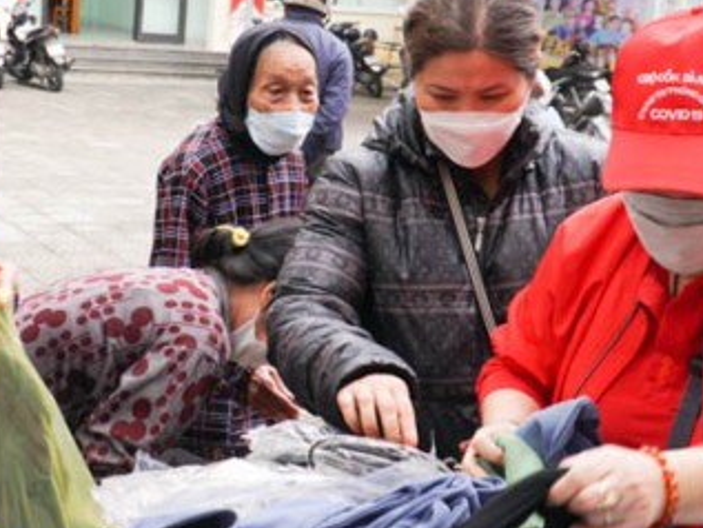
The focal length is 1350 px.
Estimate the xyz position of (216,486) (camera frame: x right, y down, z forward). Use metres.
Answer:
(-0.20, 0.33, 1.99)

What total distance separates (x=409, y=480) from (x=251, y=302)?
1.41m

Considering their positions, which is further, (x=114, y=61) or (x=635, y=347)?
(x=114, y=61)

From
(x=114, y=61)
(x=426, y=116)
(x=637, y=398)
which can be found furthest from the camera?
(x=114, y=61)

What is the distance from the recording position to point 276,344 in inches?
96.2

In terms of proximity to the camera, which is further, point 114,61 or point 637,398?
point 114,61

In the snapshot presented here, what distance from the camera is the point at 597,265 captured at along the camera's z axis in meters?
2.04

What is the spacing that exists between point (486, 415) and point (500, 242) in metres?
0.55

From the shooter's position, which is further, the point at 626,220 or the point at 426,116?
the point at 426,116

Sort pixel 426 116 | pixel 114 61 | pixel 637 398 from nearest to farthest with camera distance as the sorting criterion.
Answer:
pixel 637 398 < pixel 426 116 < pixel 114 61

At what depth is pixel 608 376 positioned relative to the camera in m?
1.98

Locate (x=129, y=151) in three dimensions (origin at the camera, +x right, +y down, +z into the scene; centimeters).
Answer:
(-202, -102, 1213)

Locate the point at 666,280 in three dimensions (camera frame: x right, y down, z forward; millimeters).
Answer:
(439, 22, 1954)

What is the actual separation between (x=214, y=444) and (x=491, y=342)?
69 cm

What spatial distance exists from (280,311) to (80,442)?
504mm

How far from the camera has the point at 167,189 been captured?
379cm

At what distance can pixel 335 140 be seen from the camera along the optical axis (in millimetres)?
5951

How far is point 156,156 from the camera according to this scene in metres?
12.0

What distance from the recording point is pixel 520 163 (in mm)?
2582

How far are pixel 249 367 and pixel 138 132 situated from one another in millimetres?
11056

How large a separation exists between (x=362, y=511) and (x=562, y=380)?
533mm

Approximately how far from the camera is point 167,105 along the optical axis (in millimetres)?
16521

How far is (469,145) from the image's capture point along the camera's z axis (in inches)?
98.2
